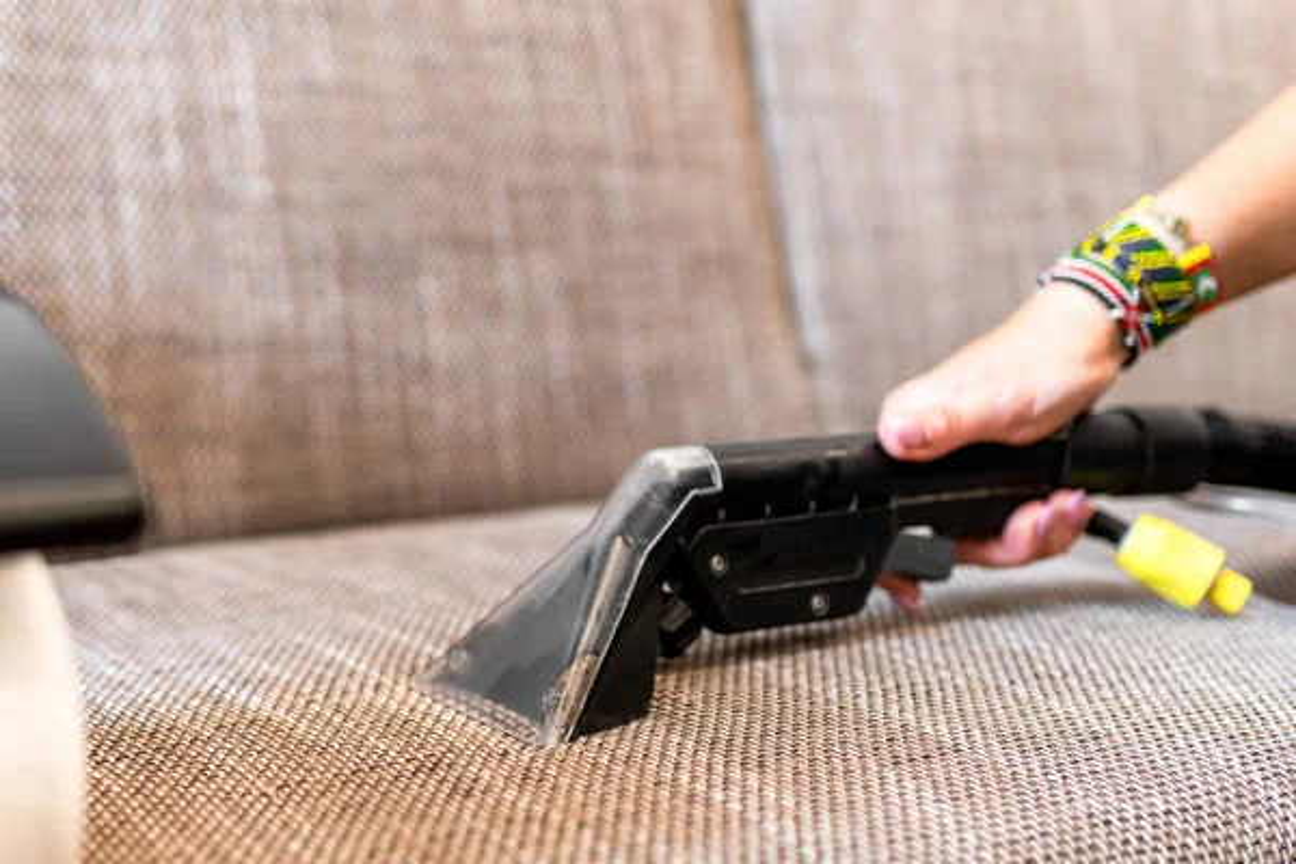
the yellow hose connector seen at (1180, 567) to the beaded bracelet seen at (1141, 275) straight line: 0.14 meters
larger in reality the yellow hose connector or the transparent suction head seen at (571, 608): the transparent suction head
the yellow hose connector aperture needed: 0.03 meters
